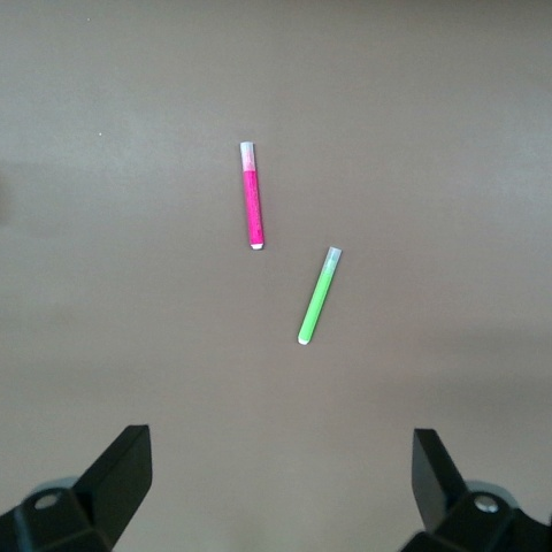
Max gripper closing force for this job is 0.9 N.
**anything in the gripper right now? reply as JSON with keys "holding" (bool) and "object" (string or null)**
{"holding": false, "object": null}

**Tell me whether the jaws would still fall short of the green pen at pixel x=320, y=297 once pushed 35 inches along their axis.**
Nope

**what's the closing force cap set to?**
0.9 N

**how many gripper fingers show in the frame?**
Two gripper fingers are visible.

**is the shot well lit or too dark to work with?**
well lit, soft even light

